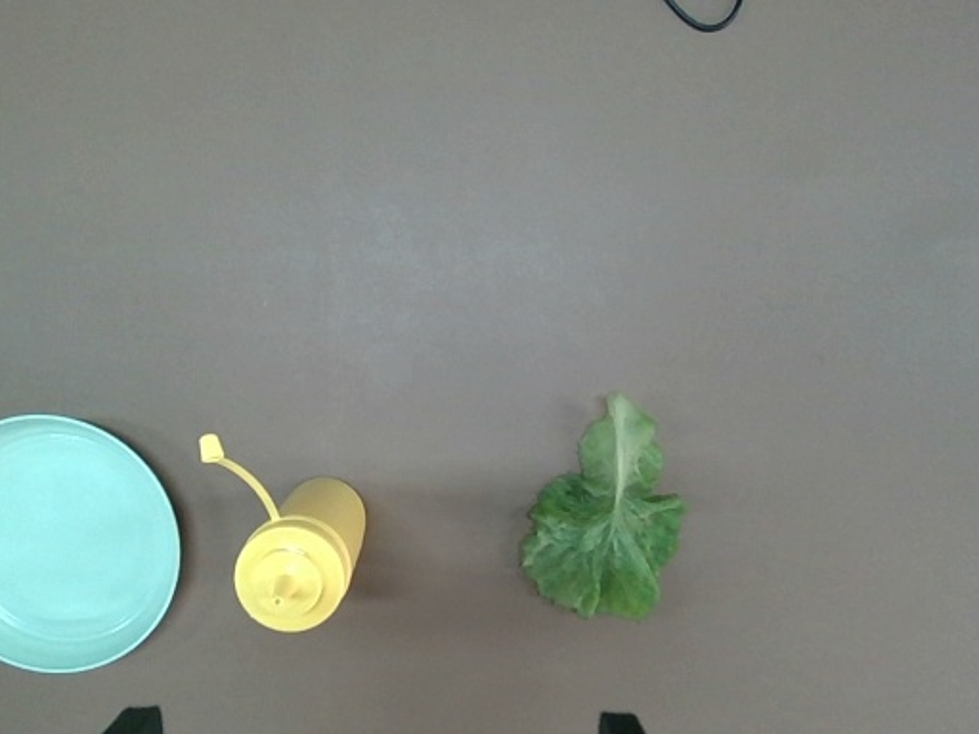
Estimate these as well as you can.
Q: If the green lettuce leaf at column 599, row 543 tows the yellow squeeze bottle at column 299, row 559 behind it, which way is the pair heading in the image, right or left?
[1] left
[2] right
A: [2] right
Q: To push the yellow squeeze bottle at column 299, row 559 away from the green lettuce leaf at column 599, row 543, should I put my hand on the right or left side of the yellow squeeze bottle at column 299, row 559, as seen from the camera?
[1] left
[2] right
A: [2] right
